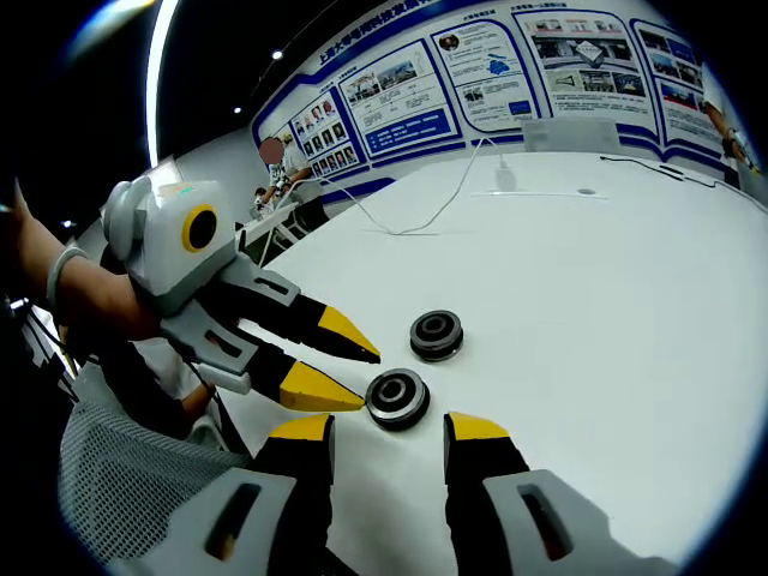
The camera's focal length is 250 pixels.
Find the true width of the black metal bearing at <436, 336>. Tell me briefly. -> The black metal bearing at <436, 336> is roughly 4.1 centimetres across.
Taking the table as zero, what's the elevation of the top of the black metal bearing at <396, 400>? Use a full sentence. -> The top of the black metal bearing at <396, 400> is 2.2 centimetres above the table.
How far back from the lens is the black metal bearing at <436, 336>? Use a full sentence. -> The black metal bearing at <436, 336> is at a depth of 19.2 centimetres.
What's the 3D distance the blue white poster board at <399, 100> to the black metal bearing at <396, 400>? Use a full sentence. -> As the crow flies, the blue white poster board at <399, 100> to the black metal bearing at <396, 400> is 264.5 centimetres.
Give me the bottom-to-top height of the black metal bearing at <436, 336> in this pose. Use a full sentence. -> In this pose, the height of the black metal bearing at <436, 336> is 2.1 centimetres.
